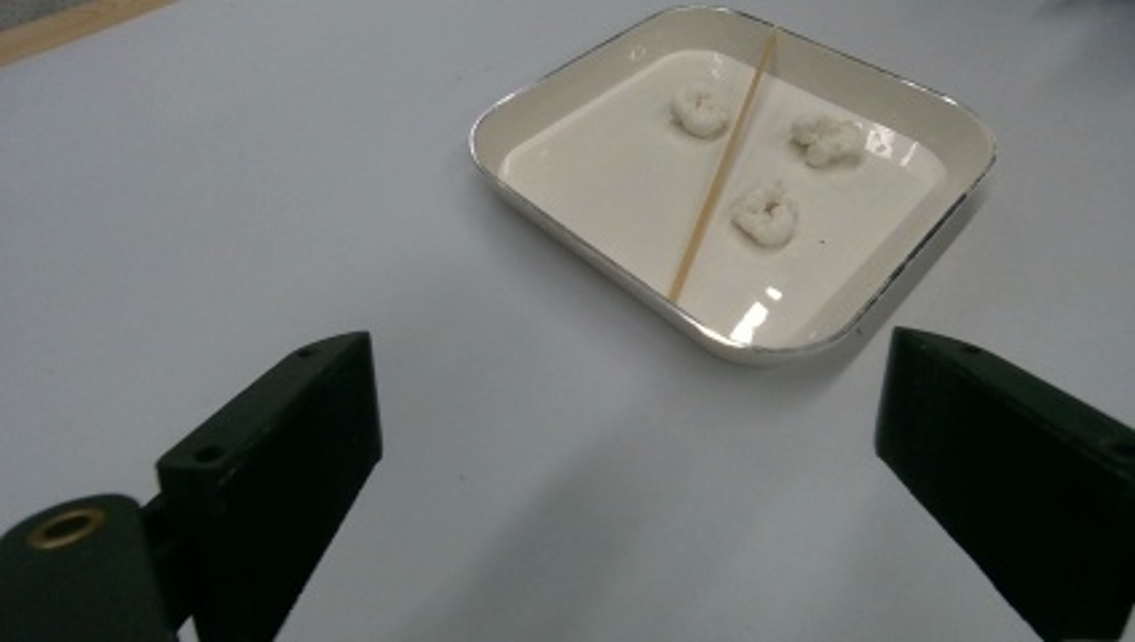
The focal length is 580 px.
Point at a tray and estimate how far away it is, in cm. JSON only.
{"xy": [860, 314], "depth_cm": 16.2}
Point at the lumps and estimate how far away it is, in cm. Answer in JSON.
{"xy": [769, 212], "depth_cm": 20.0}
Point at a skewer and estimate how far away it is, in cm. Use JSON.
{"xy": [724, 167], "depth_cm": 22.2}
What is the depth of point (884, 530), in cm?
14.6
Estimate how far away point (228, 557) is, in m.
0.060
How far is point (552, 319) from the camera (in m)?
0.187
